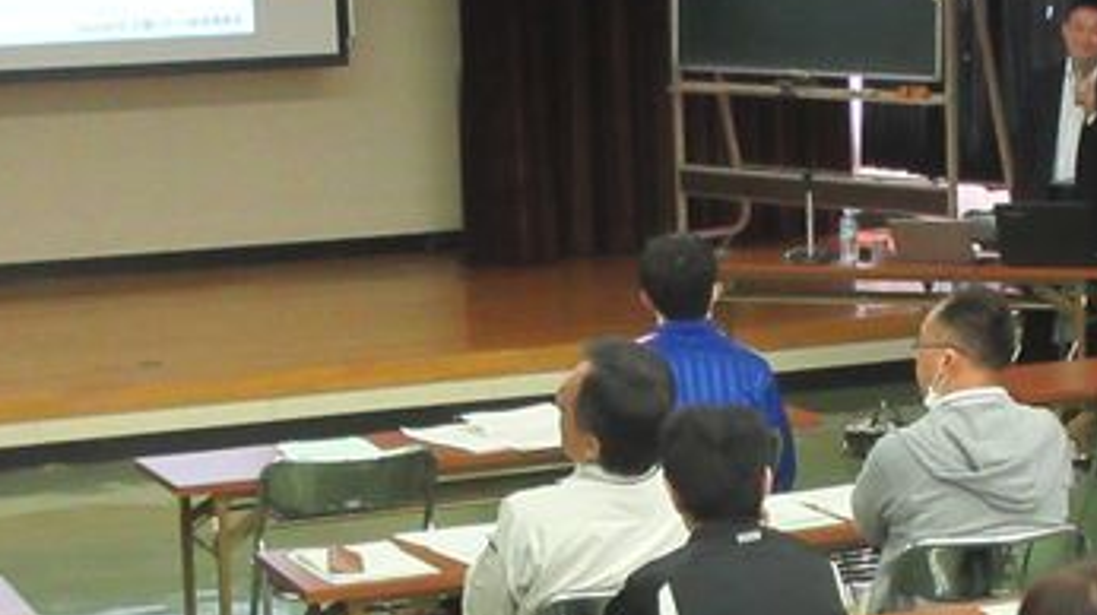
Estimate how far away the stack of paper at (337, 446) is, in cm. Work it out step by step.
Edge pixels: (277, 453), (381, 446)
Actual size ≈ 24.9 cm
Size in the image = √((381 - 277)² + (453 - 446)²) = 104 px
Focal length ≈ 2720 px
Distance from the camera = focal length · actual size / size in the image = 2720 · 24.9 / 104 = 651.2 cm
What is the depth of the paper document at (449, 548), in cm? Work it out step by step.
Edge pixels: (392, 539), (492, 534)
Actual size ≈ 21.4 cm
Size in the image = √((492 - 392)² + (539 - 534)²) = 100 px
Distance from the camera = focal length · actual size / size in the image = 2720 · 21.4 / 100 = 582.1 cm
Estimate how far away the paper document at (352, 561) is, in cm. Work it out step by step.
Edge pixels: (283, 554), (442, 570)
Actual size ≈ 32.9 cm
Size in the image = √((442 - 283)² + (570 - 554)²) = 160 px
Distance from the camera = focal length · actual size / size in the image = 2720 · 32.9 / 160 = 559.3 cm
